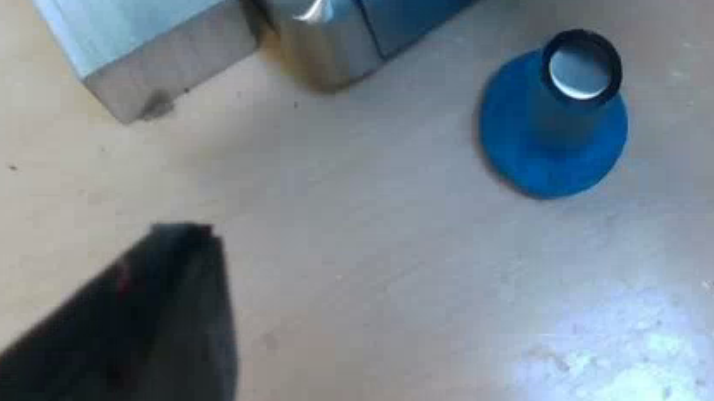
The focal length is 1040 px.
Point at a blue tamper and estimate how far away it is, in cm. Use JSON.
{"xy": [551, 109], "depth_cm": 30.1}
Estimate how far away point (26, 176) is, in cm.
34.3
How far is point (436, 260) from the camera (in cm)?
34.4
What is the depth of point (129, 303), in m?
0.095
